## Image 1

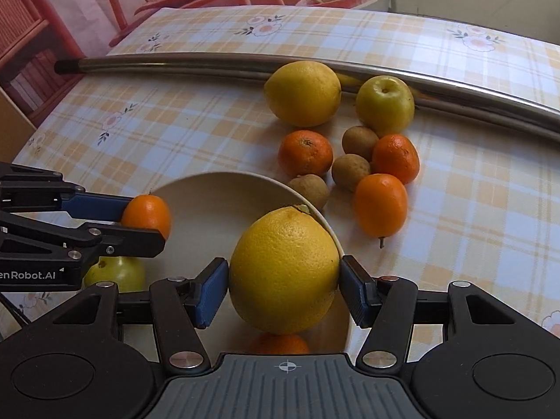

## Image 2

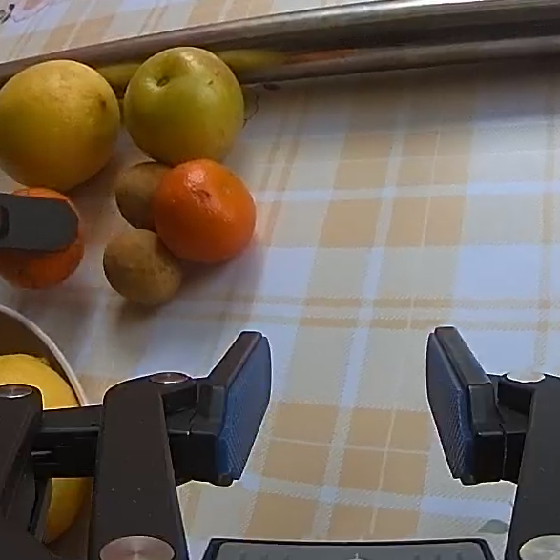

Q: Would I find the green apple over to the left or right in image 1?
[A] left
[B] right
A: B
